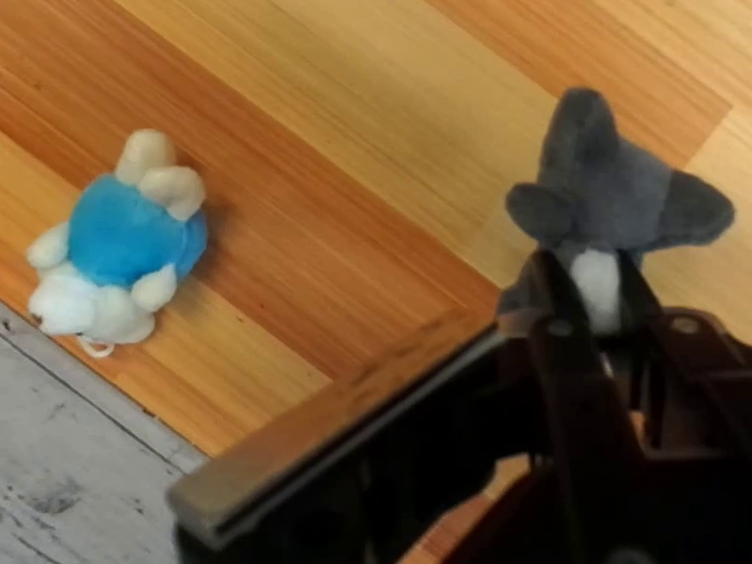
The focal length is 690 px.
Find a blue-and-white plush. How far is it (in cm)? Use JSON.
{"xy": [124, 235], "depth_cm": 20.8}
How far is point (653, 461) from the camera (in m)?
0.090
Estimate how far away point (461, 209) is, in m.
0.234
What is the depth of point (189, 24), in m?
0.234
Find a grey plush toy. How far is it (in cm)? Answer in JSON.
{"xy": [604, 186], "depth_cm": 17.2}
